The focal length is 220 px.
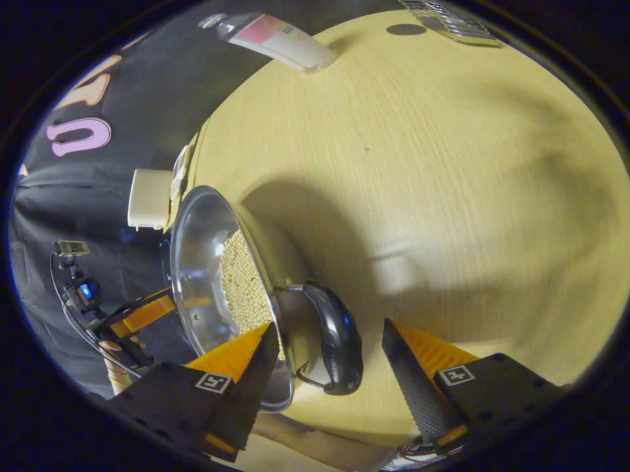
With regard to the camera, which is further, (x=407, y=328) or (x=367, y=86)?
(x=367, y=86)

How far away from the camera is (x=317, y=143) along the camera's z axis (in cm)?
19.6

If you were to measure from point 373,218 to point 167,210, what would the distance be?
758 mm

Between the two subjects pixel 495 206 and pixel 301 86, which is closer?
pixel 495 206

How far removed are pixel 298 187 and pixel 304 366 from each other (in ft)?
0.604

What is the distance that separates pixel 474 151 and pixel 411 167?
2.05 inches

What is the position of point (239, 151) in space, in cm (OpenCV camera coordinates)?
(-12.1, -15.3, 30.0)

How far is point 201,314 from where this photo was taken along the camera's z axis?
29.3cm

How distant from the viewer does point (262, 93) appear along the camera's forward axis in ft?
0.918

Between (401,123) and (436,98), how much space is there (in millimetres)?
45

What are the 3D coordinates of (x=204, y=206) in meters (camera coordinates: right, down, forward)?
(-0.132, -0.040, 0.226)

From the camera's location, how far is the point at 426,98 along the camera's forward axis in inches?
4.84

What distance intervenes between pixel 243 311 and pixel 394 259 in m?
0.222

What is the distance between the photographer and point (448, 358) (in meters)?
0.072

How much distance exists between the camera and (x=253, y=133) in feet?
0.910

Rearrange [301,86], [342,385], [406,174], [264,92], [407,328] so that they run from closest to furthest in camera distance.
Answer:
[342,385]
[407,328]
[406,174]
[301,86]
[264,92]

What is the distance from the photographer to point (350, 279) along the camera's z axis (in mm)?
171

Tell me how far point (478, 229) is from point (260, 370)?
0.545 feet

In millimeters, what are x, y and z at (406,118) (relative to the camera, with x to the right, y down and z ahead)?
(74, -110, 137)

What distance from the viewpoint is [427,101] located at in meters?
0.123

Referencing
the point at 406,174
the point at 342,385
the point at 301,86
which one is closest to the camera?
the point at 342,385

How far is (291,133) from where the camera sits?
0.223 m
